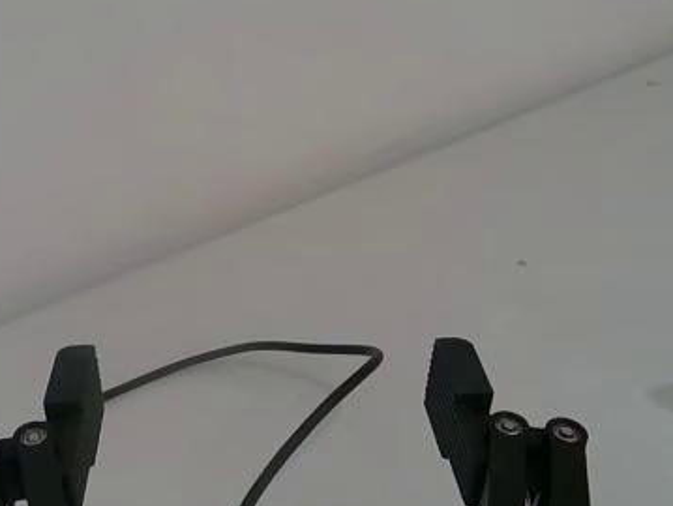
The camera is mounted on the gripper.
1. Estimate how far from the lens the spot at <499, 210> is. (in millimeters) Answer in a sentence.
Along the camera's viewing axis, the spot at <499, 210> is 512 mm out.
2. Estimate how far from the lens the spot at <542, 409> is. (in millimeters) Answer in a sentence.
Along the camera's viewing axis, the spot at <542, 409> is 343 mm out.
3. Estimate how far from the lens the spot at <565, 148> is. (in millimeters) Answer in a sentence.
Along the camera's viewing axis, the spot at <565, 148> is 574 mm out.
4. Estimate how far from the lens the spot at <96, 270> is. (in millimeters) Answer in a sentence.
Along the camera's viewing axis, the spot at <96, 270> is 525 mm out.
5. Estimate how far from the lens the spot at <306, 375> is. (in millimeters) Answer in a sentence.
Along the camera's viewing axis, the spot at <306, 375> is 394 mm out.
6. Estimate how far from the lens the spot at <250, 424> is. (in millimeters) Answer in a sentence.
Along the camera's viewing axis, the spot at <250, 424> is 367 mm out.
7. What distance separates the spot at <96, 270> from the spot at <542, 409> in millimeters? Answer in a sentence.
A string stretched from the spot at <96, 270> to the spot at <542, 409> would measure 329 mm.
